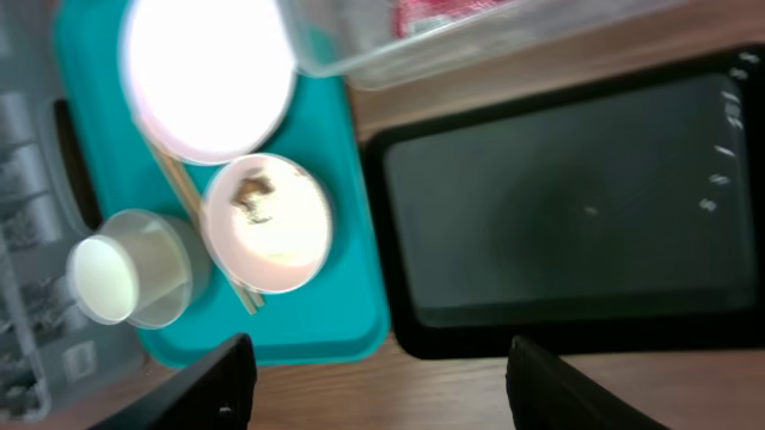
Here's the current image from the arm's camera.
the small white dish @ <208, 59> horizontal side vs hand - Left.
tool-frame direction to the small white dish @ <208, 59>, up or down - Up.
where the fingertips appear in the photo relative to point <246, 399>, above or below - Above.
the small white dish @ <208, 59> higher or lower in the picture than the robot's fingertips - Higher.
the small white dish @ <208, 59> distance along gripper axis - 320 mm.
